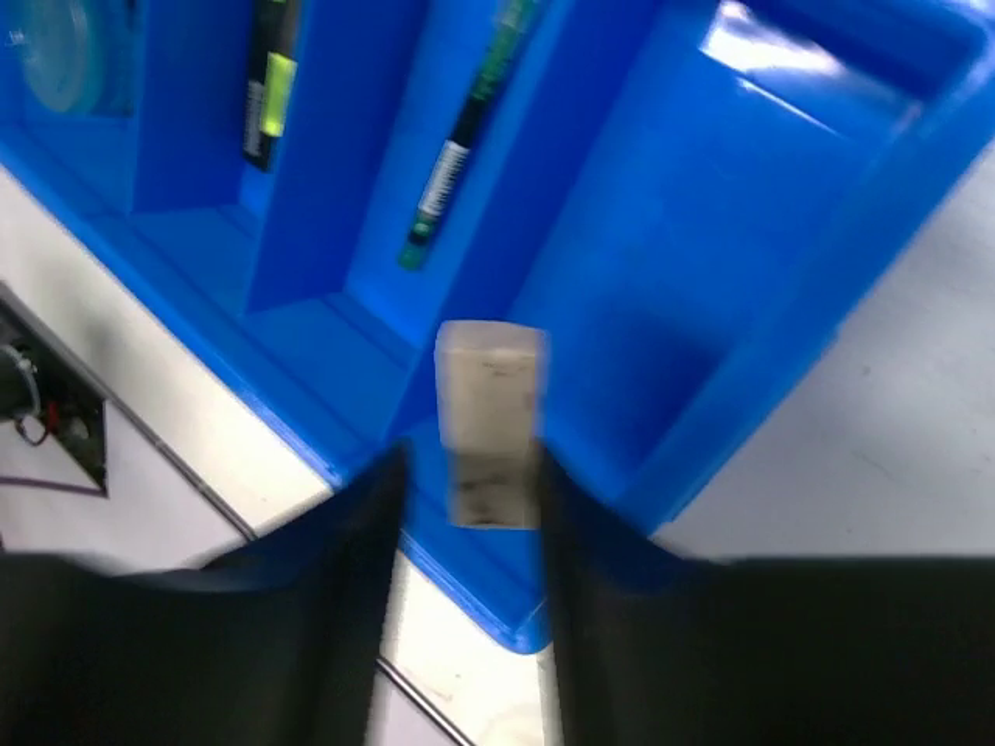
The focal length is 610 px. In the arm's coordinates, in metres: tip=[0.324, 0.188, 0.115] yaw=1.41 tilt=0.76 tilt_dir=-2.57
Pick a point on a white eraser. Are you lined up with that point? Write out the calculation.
White eraser: pixel (488, 361)
Going straight down, the gripper lands at: (472, 449)
Error right in the image ≈ 0.014 m
Error up in the image ≈ 0.029 m
Image right, in the arm's axes = (cos(yaw), sin(yaw)) = (cos(1.41), sin(1.41)) = (0.160, 0.987)
Image up, in the arm's axes = (-sin(yaw), cos(yaw)) = (-0.987, 0.160)
Move = error right × image right + error up × image up = 0.014 × (0.160, 0.987) + 0.029 × (-0.987, 0.160) = (-0.026, 0.018) m
New position = tip + move = (0.324, 0.188) + (-0.026, 0.018) = (0.298, 0.206) m
Length of the move = √((-0.026)² + 0.018²) = 0.032 m
Lined up (within 0.02 m)? 0.032 ≥ 0.02, so no
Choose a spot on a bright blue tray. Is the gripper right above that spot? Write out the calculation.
Bright blue tray: pixel (700, 174)
Going straight down, the gripper lands at: (472, 449)
Error right in the image ≈ 0.021 m
Error up in the image ≈ 0.063 m
Image right, in the arm's axes = (cos(yaw), sin(yaw)) = (cos(1.41), sin(1.41)) = (0.160, 0.987)
Image up, in the arm's axes = (-sin(yaw), cos(yaw)) = (-0.987, 0.160)
Move = error right × image right + error up × image up = 0.021 × (0.160, 0.987) + 0.063 × (-0.987, 0.160) = (-0.059, 0.031) m
New position = tip + move = (0.324, 0.188) + (-0.059, 0.031) = (0.265, 0.219) m
Length of the move = √((-0.059)² + 0.031²) = 0.067 m
Lined up (within 0.02 m)? 0.067 ≥ 0.02, so no
